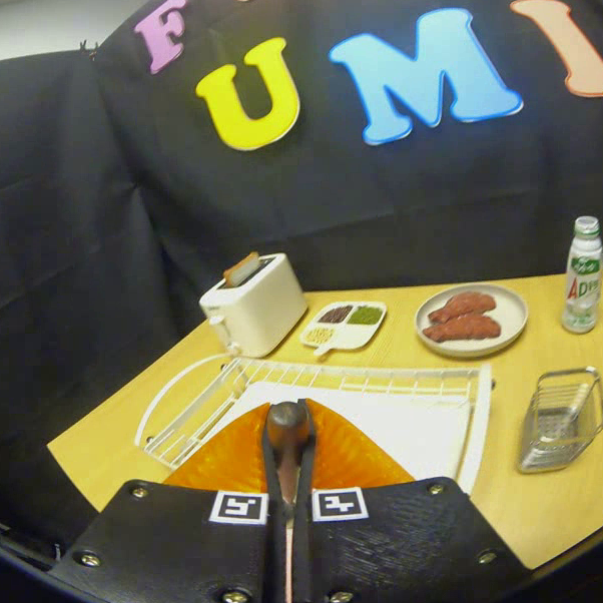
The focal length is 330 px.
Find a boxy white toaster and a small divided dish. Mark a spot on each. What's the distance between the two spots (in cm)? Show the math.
Boxy white toaster: at (256, 310), depth: about 62.7 cm
Small divided dish: at (355, 318), depth: about 66.2 cm
Gap in the image plane: about 19.9 cm
Depth gap = 66.2 - 62.7 = 3.5 cm
Straight-line distance = sqrt(gap in the image plane^2 + depth gap^2) = sqrt(19.9^2 + 3.5^2) = 20.2 cm
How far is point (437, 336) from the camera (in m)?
0.49
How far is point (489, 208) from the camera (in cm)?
57.1
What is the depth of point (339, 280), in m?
0.85
